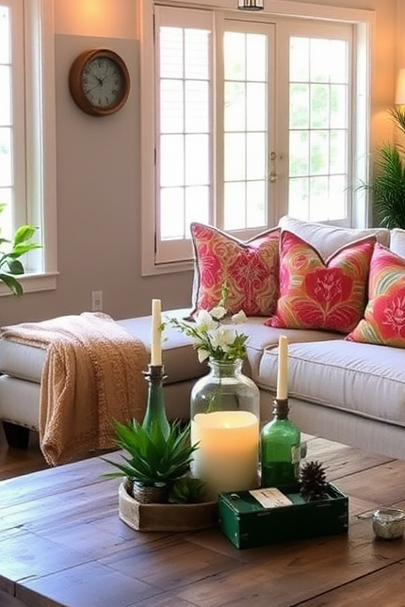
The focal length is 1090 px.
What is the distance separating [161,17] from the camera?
20.0ft

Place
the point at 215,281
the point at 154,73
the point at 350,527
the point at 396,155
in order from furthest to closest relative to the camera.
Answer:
the point at 396,155 → the point at 154,73 → the point at 215,281 → the point at 350,527

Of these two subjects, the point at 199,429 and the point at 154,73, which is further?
the point at 154,73

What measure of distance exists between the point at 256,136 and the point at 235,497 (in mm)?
4460

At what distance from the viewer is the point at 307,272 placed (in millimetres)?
4760

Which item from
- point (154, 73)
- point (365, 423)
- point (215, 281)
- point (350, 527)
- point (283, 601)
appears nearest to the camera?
point (283, 601)

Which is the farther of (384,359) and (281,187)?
(281,187)

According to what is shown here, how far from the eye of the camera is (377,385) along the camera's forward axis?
13.1 feet

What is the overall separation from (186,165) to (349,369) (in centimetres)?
258

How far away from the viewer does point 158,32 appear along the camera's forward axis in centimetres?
610

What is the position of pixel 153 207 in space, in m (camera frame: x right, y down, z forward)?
(-0.28, -0.54, 6.18)

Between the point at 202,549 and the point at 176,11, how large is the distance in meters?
4.28

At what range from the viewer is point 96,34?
579 cm

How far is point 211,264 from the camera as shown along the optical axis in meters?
4.98

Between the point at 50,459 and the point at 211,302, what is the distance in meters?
1.05

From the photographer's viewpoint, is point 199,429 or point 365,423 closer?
point 199,429

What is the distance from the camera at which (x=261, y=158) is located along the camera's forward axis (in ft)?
22.5

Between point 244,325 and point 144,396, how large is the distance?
59cm

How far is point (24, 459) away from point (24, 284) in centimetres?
128

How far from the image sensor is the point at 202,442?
266 cm

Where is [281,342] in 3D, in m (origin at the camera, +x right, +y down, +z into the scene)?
(0.19, 0.10, 2.69)

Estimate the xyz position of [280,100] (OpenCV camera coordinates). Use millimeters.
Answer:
(497, -1303, 6893)

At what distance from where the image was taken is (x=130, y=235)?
6.13m
